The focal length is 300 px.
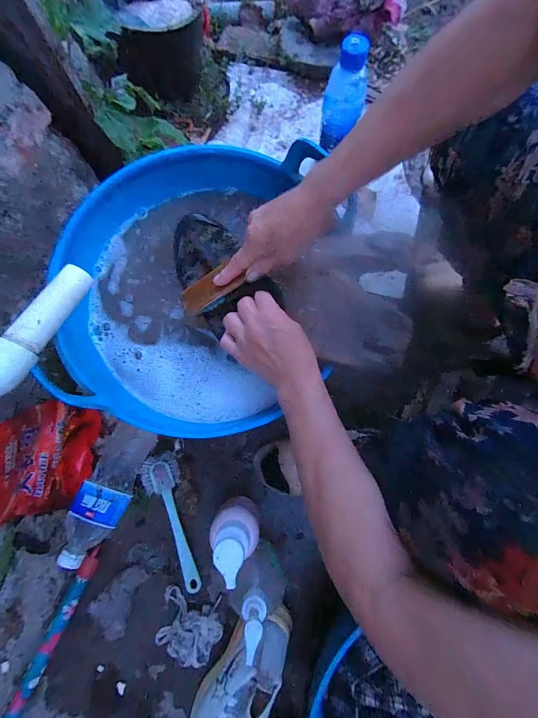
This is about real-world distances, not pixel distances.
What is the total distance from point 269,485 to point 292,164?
48.4 cm

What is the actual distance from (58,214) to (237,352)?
1.102 ft

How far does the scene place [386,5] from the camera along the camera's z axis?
616 millimetres

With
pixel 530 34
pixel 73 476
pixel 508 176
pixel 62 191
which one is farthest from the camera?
pixel 73 476

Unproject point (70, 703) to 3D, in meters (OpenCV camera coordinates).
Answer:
(-0.308, 0.535, 0.463)

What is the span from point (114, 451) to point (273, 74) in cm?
89.3

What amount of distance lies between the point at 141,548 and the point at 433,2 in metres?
1.53

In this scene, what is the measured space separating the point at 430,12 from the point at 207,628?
1.56m

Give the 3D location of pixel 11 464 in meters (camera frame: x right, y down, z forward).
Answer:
(-0.390, 0.161, 0.452)

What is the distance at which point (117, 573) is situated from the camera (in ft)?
1.56

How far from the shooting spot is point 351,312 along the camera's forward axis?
35.2 centimetres

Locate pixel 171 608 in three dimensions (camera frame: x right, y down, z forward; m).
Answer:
(-0.152, 0.387, 0.462)

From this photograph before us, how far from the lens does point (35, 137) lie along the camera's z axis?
0.36 metres

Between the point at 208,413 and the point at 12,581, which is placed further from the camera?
the point at 12,581

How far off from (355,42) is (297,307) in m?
0.42

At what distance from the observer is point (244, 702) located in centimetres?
41.3

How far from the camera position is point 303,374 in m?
0.30

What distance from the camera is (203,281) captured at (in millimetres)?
380

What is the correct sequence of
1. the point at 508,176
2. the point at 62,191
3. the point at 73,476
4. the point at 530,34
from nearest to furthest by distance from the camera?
the point at 530,34
the point at 508,176
the point at 62,191
the point at 73,476

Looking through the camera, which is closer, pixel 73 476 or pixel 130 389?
pixel 130 389

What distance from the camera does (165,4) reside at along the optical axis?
537 mm

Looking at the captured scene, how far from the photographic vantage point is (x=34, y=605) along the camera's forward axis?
461 mm
